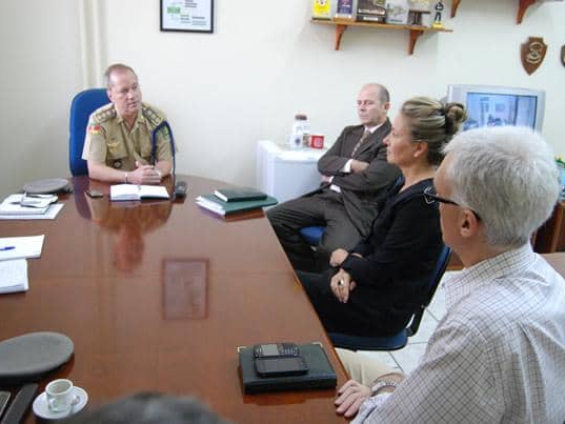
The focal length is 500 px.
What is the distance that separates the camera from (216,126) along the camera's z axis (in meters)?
3.43

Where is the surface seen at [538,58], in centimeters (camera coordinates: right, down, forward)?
(187, -112, 365)

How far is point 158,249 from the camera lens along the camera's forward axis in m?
1.68

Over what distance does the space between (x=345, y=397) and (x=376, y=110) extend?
7.34 feet

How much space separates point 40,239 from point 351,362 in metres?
1.11

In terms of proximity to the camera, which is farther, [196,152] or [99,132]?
[196,152]

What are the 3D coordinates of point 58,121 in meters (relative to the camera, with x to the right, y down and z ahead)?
(-1.45, -0.58, 3.26)

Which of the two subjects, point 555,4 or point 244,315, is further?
point 555,4

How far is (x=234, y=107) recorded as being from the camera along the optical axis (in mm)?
3405

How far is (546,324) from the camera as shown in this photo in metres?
0.88

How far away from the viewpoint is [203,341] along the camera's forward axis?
1147 millimetres

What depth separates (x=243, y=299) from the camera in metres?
1.35

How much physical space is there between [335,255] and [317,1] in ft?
6.15

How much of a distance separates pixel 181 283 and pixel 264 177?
75.3 inches

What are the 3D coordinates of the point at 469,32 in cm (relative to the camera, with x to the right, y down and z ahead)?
(133, -127, 353)

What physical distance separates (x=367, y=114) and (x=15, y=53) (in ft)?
7.18

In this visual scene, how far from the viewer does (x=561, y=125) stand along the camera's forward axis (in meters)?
3.87

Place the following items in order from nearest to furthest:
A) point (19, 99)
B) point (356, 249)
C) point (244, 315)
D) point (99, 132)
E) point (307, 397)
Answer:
1. point (307, 397)
2. point (244, 315)
3. point (356, 249)
4. point (99, 132)
5. point (19, 99)

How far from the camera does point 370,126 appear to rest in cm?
298

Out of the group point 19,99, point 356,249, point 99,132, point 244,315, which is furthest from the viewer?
point 19,99

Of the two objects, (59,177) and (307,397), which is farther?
(59,177)

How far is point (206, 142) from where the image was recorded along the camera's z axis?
3451mm

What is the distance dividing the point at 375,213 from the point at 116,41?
1932 millimetres
